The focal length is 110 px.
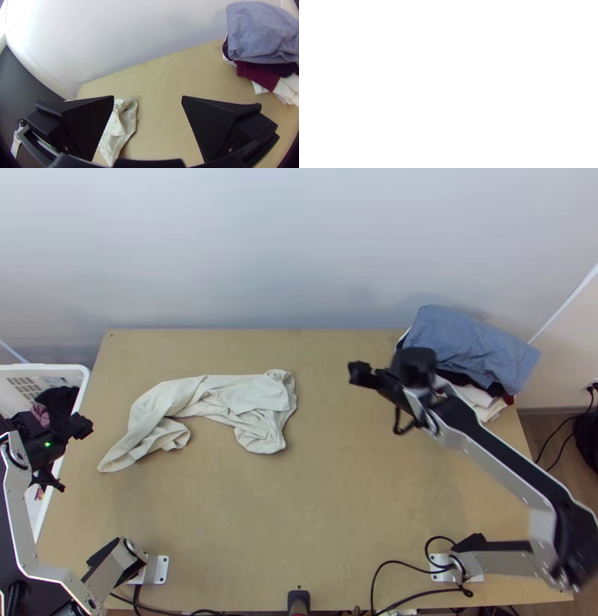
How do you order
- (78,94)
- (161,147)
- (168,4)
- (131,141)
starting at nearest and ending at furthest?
(161,147) → (131,141) → (168,4) → (78,94)

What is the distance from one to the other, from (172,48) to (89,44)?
416 mm

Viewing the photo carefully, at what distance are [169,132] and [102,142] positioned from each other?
21.6cm

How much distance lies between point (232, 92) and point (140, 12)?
0.39 m

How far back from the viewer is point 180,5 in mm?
315

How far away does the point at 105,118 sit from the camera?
82 mm

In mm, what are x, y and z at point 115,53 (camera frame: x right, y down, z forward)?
(-171, -89, 515)

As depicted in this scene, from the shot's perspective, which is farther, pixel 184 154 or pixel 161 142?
pixel 161 142

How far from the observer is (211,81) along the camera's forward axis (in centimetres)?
26.7

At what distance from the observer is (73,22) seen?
36.7cm

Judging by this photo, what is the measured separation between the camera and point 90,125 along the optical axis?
0.199 ft

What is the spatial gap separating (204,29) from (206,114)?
0.41 meters

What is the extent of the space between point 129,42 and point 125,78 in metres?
0.16

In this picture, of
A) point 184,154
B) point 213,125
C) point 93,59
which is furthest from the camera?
point 93,59

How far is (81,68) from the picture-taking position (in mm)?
627

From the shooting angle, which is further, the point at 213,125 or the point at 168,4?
the point at 168,4

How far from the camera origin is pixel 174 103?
288 mm

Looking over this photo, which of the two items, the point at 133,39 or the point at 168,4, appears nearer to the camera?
the point at 168,4

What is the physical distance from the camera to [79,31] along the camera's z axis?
0.41 metres

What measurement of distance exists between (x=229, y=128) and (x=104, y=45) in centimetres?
53.5

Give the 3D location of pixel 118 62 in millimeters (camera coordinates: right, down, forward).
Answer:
(-171, -49, 561)

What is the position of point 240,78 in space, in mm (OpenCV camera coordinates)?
(251, 21, 216)

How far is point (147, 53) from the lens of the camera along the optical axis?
1.634ft
